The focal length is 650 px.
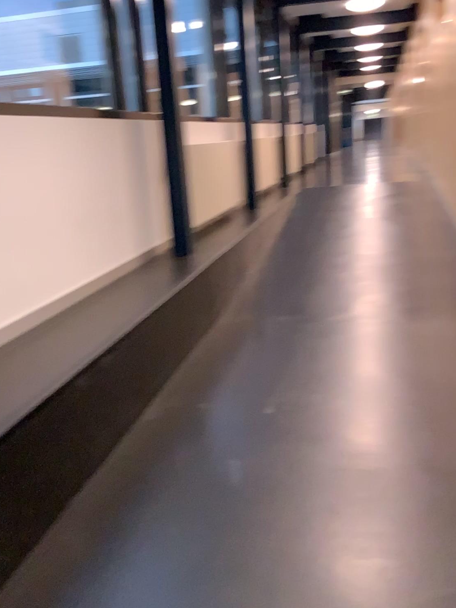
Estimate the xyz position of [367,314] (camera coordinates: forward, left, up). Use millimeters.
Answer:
(4766, -1014, -76)

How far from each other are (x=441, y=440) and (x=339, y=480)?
0.58 m

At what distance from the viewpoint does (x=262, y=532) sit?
91.0 inches

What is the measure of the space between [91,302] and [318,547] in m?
2.14

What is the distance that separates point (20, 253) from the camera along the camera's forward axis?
11.2 ft

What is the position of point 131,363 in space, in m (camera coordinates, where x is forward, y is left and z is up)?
(3.53, 0.53, -0.32)

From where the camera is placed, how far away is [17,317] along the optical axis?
11.1 feet

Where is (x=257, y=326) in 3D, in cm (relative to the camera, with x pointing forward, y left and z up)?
(469, -21, -16)

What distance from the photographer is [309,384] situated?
363cm

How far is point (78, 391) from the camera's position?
9.36 feet

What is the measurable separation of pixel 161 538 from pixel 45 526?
1.62 feet

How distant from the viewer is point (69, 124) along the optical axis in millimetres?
3929

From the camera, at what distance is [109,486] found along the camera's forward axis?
2.68 m

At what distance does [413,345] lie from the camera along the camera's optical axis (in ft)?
13.5

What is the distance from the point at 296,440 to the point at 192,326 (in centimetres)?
190

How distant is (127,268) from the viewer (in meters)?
4.78

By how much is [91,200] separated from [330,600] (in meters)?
3.05

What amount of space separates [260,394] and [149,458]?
0.87 meters
